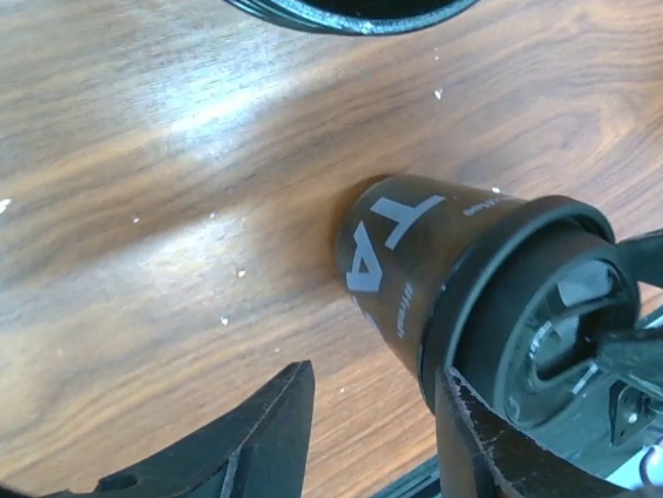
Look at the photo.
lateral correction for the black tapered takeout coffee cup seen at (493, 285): right
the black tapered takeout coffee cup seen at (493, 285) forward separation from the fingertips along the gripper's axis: 24 mm
